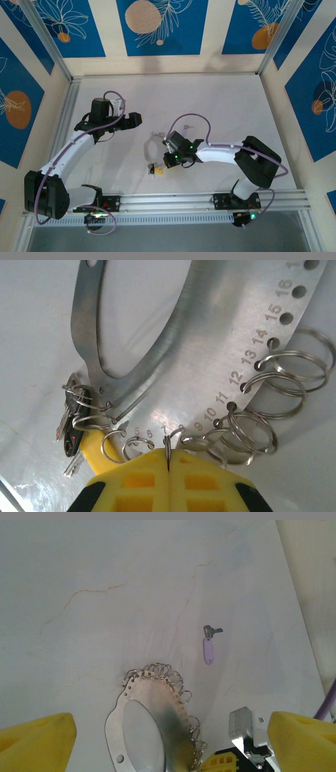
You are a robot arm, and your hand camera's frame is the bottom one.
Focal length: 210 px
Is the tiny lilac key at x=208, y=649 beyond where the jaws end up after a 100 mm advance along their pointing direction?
Yes.

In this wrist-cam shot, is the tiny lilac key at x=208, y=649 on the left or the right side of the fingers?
Looks like right.

